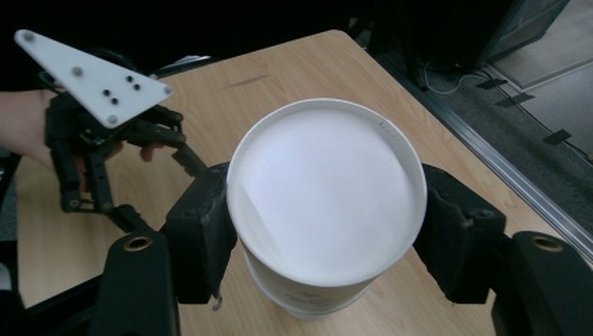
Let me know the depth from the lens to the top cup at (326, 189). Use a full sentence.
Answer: The top cup at (326, 189) is at a depth of 85 millimeters.
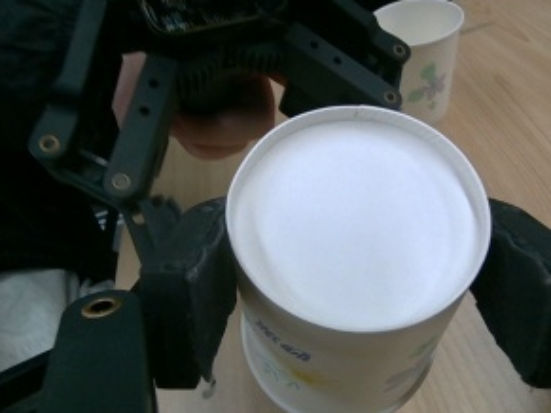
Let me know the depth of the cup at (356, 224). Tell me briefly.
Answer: The cup at (356, 224) is at a depth of 85 millimeters.
